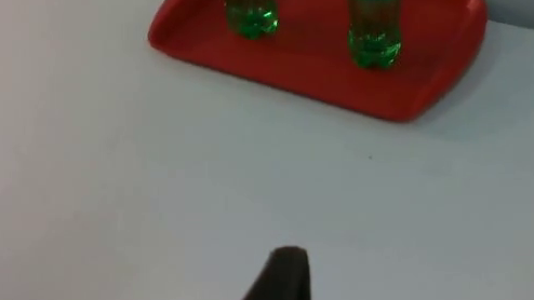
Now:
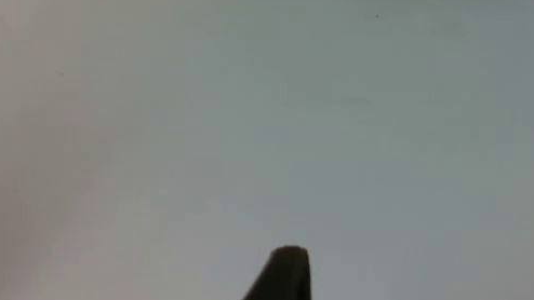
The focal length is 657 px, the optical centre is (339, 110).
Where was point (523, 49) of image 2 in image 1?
[505, 189]
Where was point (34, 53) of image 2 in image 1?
[54, 196]
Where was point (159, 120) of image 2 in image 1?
[169, 261]
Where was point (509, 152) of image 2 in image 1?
[495, 292]
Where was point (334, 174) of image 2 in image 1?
out of view
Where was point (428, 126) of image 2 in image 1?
[420, 266]
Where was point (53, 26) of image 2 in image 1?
[72, 170]
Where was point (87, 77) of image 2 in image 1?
[102, 219]
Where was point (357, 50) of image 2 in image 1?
[352, 190]
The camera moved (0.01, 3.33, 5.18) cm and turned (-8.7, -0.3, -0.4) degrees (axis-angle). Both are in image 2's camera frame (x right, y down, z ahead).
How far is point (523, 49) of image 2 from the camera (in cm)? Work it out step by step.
Same point in image 1: (505, 189)
Lens distortion: small
With the camera's turn undone = (505, 189) rotated by (8.7, 0.3, 0.4) degrees = (507, 90)
Shift in y = 90 - 49 = 41 px
Pixels from centre = 90 - 110 = -20 px
Depth = (focal length * move down - pixels from centre * move ahead) / shift = (657 * 3.33 - (-20) * 5.18) / 41 = (2187.81 - (-103.6)) / 41 = 2291.41 / 41 = 55.9 cm
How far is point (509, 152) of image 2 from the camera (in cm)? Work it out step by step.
Same point in image 1: (495, 292)
Lens distortion: small
With the camera's turn undone = (495, 292) rotated by (8.7, 0.3, 0.4) degrees = (493, 189)
Shift in y = 189 - 152 = 37 px
Pixels from centre = 189 - 110 = 79 px
Depth = (focal length * move down - pixels from centre * move ahead) / shift = (657 * 3.33 - 79 * 5.18) / 37 = (2187.81 - 409.22) / 37 = 1778.59 / 37 = 48.1 cm
